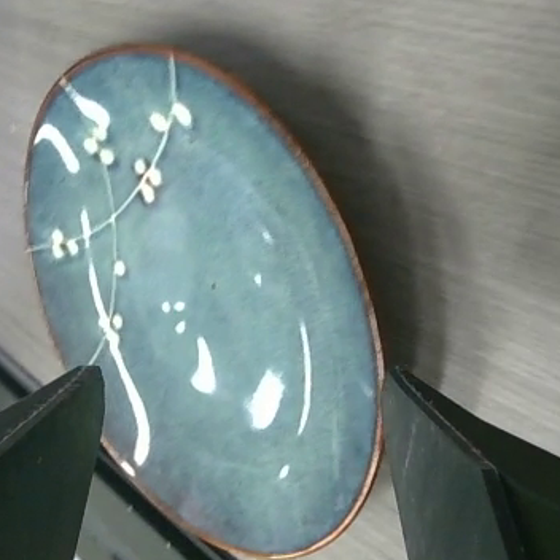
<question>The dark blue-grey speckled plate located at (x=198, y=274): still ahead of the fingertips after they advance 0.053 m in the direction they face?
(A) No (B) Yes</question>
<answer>(B) Yes</answer>
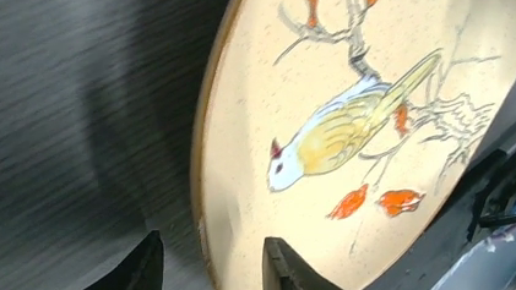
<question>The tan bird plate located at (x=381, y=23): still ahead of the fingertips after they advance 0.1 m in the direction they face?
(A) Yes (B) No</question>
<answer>(B) No</answer>
